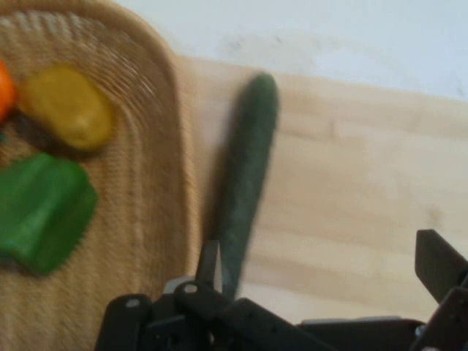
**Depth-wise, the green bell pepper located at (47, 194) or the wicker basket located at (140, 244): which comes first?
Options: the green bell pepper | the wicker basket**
the green bell pepper

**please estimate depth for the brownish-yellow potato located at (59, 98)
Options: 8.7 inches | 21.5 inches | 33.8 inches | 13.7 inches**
13.7 inches

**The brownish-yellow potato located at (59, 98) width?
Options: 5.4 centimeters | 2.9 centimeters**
5.4 centimeters

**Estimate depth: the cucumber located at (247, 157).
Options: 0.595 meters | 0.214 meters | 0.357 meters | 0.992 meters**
0.357 meters

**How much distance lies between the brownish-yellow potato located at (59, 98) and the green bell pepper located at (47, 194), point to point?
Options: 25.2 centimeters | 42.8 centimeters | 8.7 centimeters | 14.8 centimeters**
8.7 centimeters

